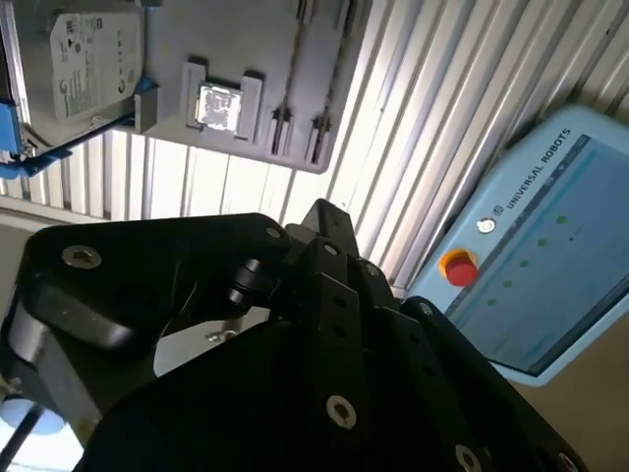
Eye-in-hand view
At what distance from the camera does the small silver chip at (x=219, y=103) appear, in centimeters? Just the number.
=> 32.7
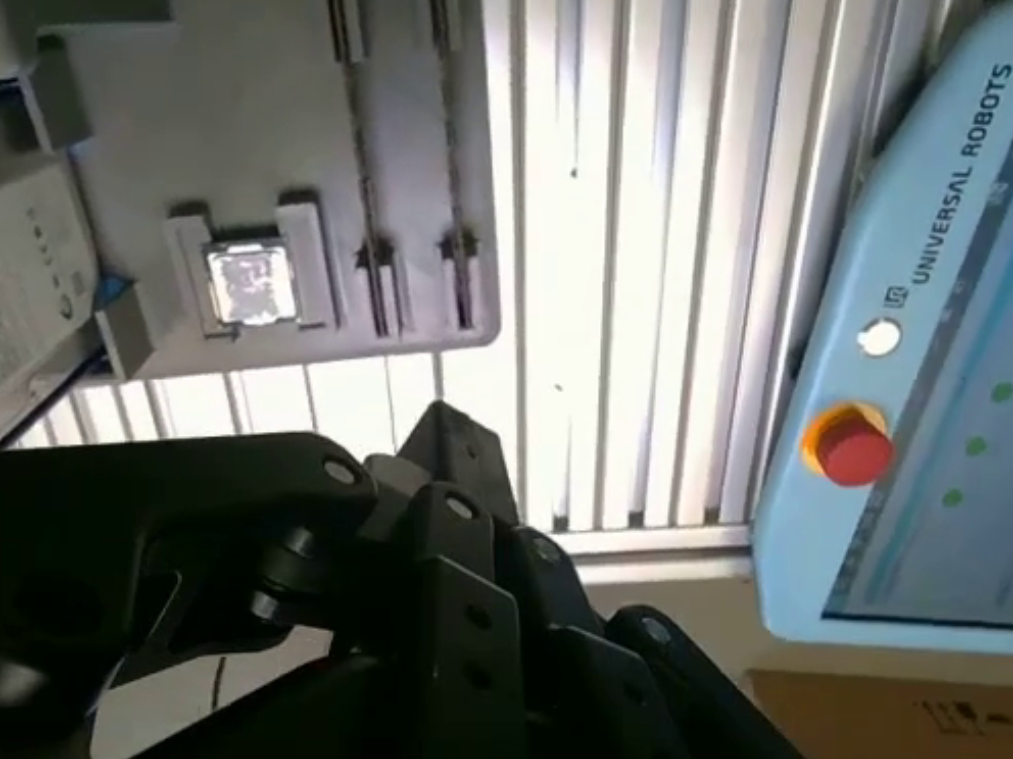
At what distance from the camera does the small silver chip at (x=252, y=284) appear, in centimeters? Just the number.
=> 34.4
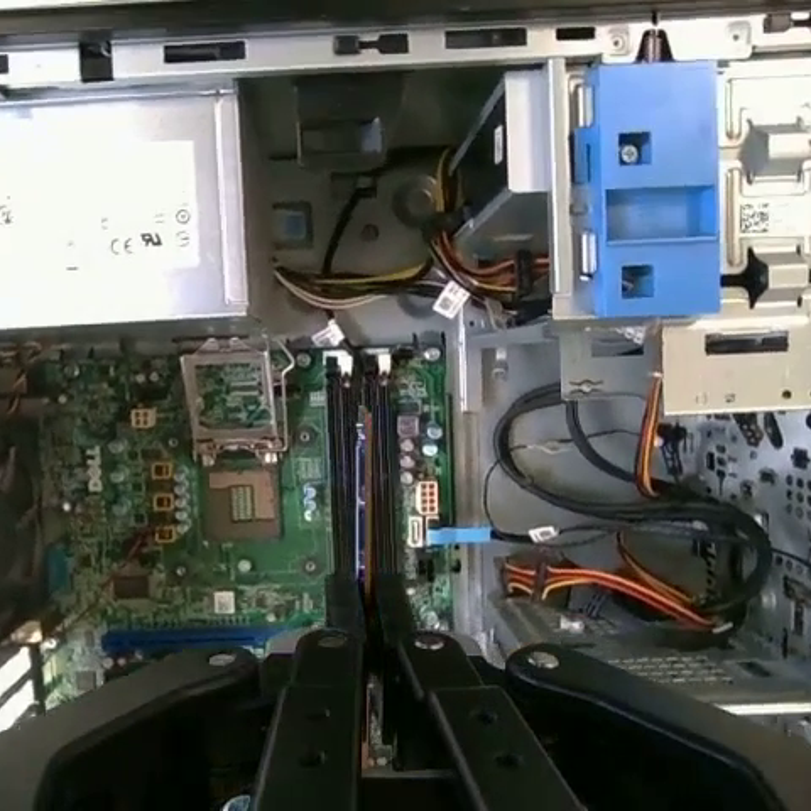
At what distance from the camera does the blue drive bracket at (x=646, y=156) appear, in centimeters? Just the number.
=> 21.8
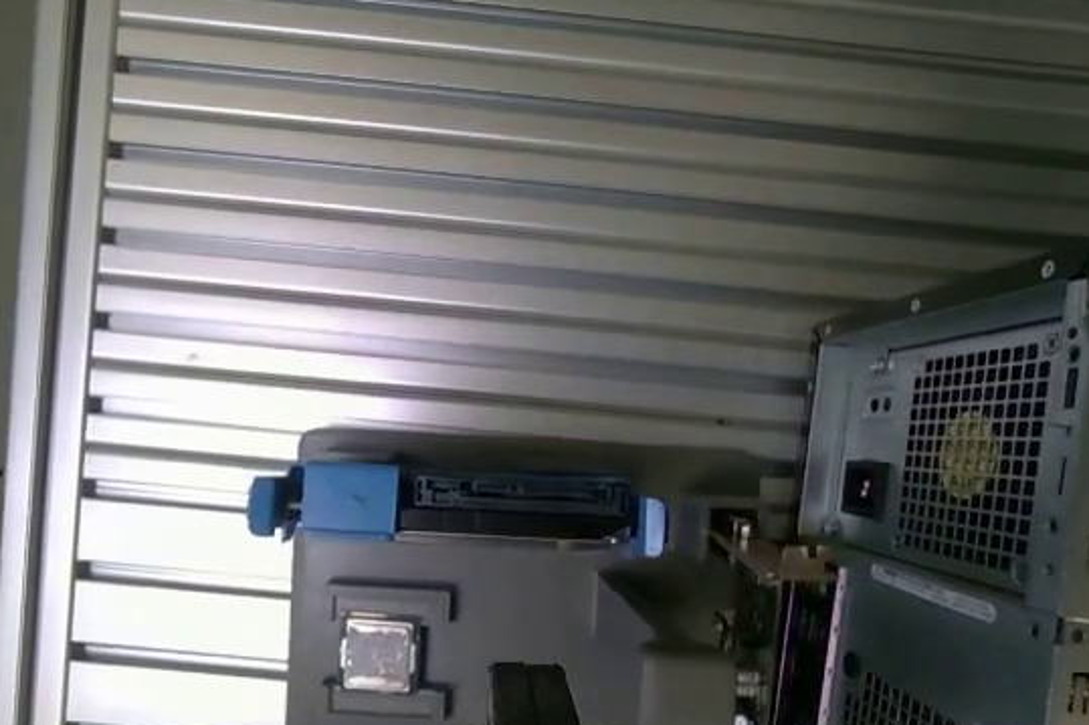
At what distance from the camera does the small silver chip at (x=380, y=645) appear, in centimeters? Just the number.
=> 36.3
